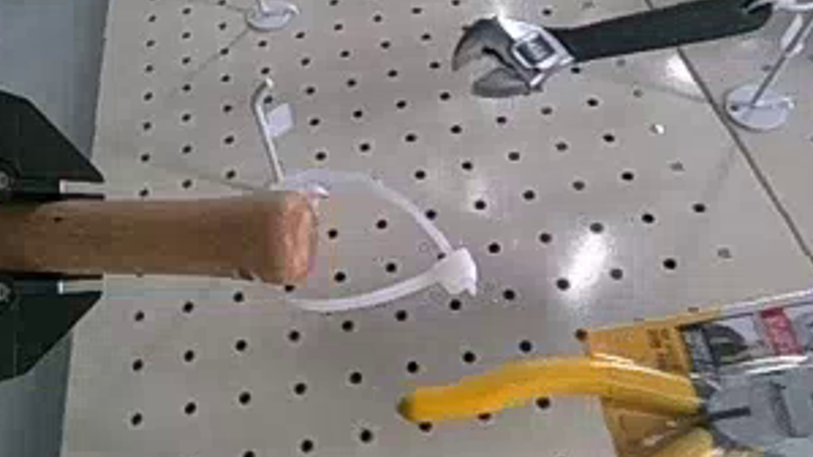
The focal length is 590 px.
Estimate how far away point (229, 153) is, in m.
0.384
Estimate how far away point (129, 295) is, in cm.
34.1
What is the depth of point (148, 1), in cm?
48.1
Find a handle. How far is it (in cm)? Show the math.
Location: (705, 20)
Endpoints: (567, 47), (770, 6)
Size in pixels = sqrt((770 - 567)^2 + (47 - 6)^2) = 207 px
True size: about 9.2 cm
Distance from the camera = focal length * true size / size in pixels = 590 * 9.2 / 207 = 26.2 cm
